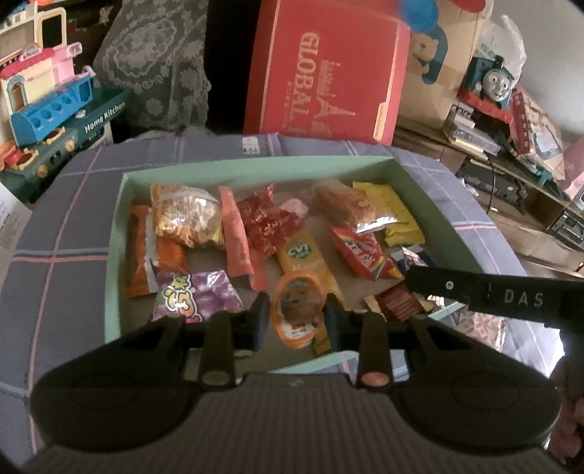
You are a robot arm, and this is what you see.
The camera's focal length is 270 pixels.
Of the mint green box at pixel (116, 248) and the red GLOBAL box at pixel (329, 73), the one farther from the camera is the red GLOBAL box.
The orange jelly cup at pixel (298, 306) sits 14.2cm from the camera.
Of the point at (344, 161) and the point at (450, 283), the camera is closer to the point at (450, 283).
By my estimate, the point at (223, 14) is 53.2cm from the camera.
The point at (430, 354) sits 6.5cm from the camera.
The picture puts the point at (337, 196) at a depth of 31.7cm.
